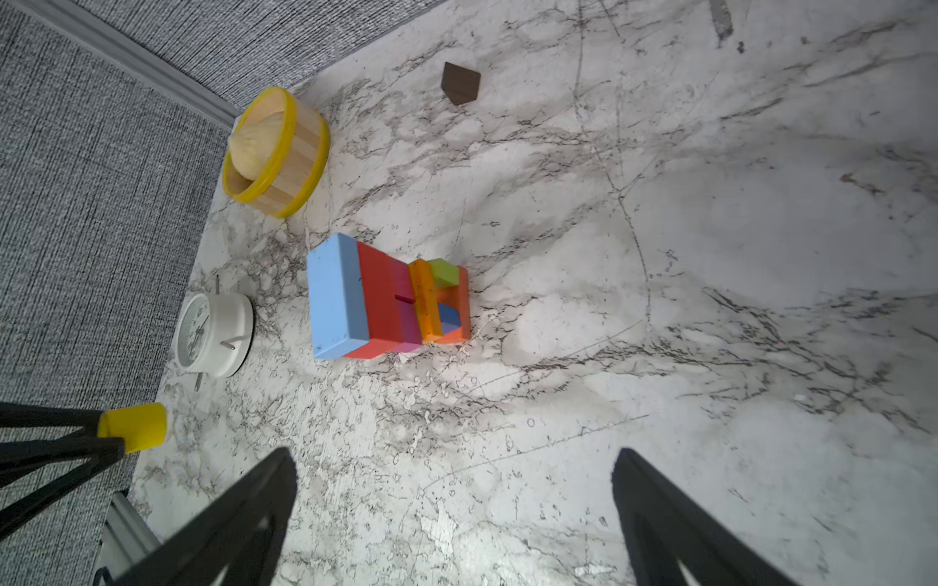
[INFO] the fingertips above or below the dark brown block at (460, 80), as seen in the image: below
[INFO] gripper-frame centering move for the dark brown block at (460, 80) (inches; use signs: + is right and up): +0.4, +4.3
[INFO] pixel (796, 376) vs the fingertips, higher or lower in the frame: higher
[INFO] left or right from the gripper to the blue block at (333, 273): left
